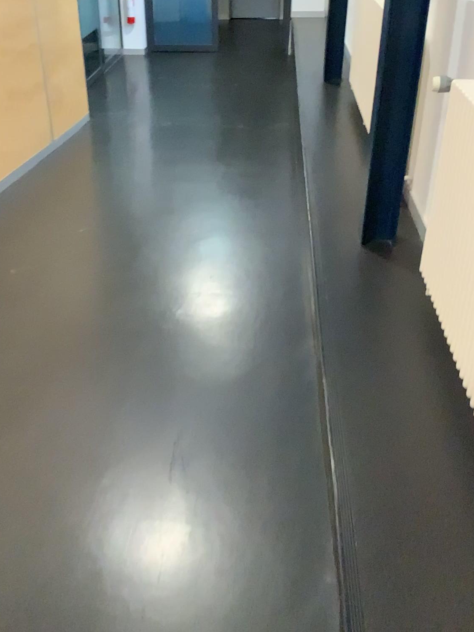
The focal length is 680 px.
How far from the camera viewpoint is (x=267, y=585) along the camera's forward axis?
5.51ft

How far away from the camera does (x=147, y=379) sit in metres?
2.50

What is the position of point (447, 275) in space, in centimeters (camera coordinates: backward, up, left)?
(-227, 14, -70)

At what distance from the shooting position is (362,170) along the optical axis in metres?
3.96

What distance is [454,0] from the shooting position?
2.58 metres

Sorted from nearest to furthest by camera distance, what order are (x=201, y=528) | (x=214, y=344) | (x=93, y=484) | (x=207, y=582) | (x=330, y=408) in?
(x=207, y=582), (x=201, y=528), (x=93, y=484), (x=330, y=408), (x=214, y=344)

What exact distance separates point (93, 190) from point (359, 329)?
262 cm

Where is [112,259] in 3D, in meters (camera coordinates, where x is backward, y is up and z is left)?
(-3.50, 0.30, 0.65)

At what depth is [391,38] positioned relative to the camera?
283 centimetres

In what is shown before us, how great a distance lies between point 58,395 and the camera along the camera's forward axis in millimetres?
2397

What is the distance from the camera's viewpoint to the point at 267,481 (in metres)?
2.01

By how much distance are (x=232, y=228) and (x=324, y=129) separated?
1.41 m

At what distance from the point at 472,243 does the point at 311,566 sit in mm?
1096

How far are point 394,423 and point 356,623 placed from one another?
0.69m

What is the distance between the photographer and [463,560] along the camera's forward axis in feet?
5.52

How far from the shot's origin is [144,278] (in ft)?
10.8

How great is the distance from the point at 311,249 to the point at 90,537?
6.44ft

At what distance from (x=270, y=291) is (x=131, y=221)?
1244 mm

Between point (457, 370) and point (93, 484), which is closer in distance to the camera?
point (93, 484)

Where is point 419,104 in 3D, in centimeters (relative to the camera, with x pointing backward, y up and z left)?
(-283, 89, -77)

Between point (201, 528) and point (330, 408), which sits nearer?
point (201, 528)

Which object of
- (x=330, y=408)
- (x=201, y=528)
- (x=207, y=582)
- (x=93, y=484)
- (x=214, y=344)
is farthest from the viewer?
(x=214, y=344)
